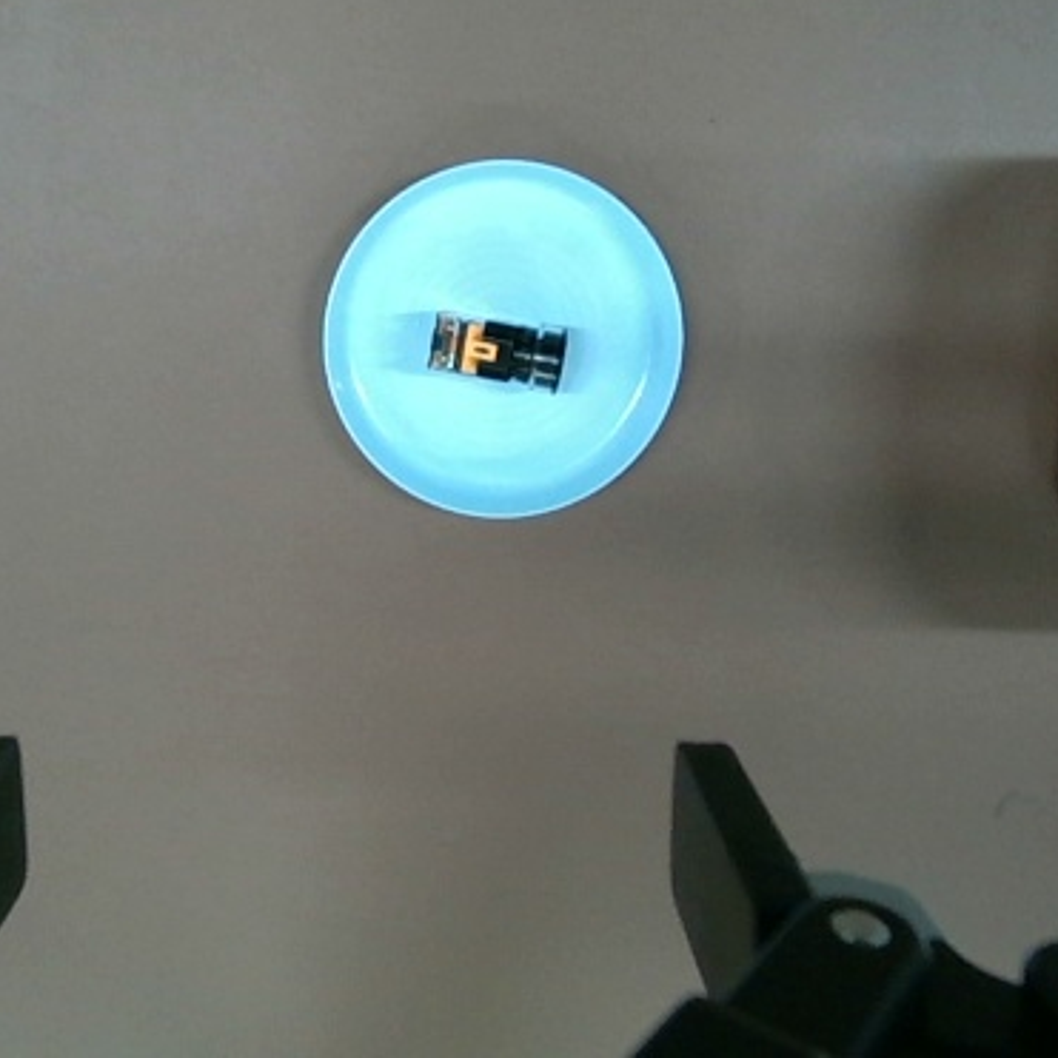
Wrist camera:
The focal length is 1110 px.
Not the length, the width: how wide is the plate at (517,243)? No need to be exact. approx. 7 inches
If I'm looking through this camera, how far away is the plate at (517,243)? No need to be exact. approx. 23 inches
